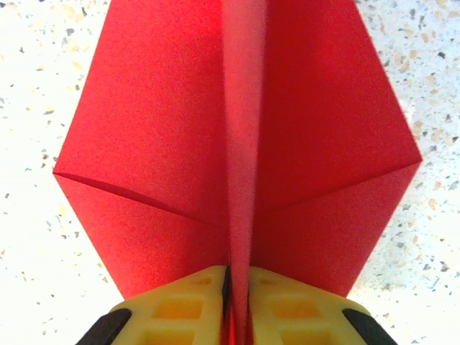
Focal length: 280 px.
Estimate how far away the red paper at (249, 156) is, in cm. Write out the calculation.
Actual span: about 10.4 cm
Endpoints: (81, 100), (395, 206)
Span in the image = sqrt((395 - 81)^2 + (206 - 100)^2) = 331 px
Distance from the camera = focal length * actual span / span in the image = 280 * 10.4 / 331 = 8.8 cm
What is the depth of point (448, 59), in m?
0.086
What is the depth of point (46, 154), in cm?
9.5
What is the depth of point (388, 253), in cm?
9.4
